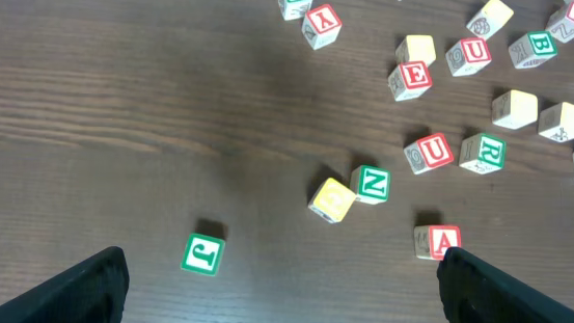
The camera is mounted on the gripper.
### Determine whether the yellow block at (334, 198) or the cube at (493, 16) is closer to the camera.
The yellow block

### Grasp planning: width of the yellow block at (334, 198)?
3.1 centimetres

